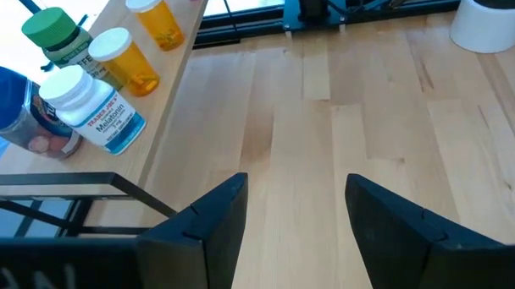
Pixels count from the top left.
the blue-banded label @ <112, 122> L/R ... Left
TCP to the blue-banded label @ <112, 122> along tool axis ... 14.8 centimeters
